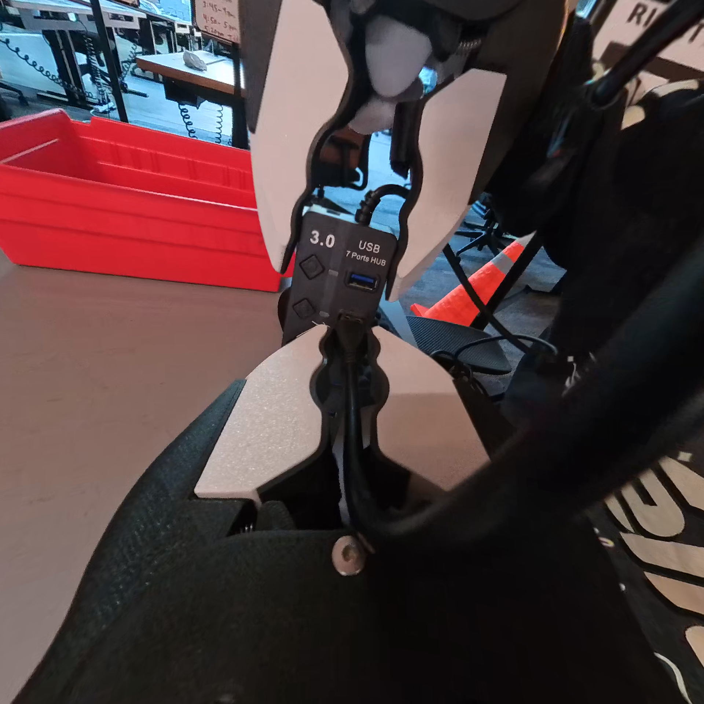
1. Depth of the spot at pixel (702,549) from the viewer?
171 millimetres
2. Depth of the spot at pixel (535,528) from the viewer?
47 millimetres
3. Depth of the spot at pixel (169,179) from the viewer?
425 millimetres
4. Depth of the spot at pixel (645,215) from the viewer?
246 millimetres
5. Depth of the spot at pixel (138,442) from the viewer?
211 millimetres
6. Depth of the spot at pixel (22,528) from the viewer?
165 millimetres
